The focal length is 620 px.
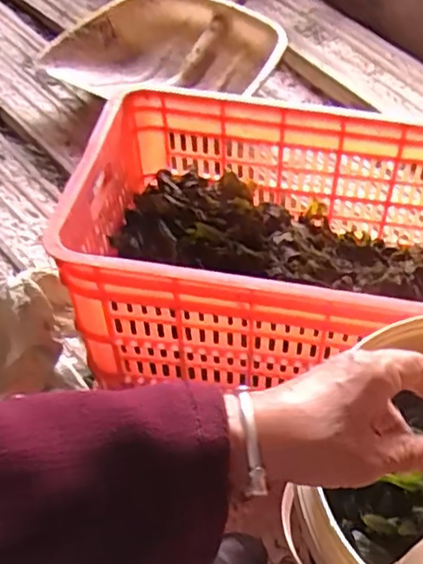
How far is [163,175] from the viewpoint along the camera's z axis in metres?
1.008

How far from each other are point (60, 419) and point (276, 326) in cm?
42.7

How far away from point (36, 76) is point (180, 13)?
1.167ft

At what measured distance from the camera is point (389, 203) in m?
0.987

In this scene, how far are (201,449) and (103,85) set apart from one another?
131.0 cm

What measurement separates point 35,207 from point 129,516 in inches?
41.21

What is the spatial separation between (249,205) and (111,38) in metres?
0.800

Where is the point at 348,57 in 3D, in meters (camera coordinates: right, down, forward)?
(0.342, -0.534, 1.606)

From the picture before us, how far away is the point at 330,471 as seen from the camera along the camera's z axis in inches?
12.43

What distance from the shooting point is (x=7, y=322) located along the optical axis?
30.52 inches

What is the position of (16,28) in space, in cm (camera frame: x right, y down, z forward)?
(-46.7, -60.5, 174.9)

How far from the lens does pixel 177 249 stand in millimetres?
881

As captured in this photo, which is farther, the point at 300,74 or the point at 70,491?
the point at 300,74

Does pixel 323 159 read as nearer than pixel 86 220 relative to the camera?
No

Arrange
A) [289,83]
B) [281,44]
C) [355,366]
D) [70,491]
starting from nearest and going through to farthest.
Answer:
[70,491] < [355,366] < [281,44] < [289,83]

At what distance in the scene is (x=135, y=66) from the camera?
5.240 ft

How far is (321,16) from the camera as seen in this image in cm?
170.3

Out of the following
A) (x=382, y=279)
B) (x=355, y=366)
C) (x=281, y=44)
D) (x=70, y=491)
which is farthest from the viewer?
(x=281, y=44)

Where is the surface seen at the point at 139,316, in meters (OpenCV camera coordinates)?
(-0.081, 0.044, 0.745)

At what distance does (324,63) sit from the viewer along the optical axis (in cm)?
161.7

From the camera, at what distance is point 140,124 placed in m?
0.963

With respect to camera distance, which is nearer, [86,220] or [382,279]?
[86,220]

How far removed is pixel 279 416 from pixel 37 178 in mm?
1109
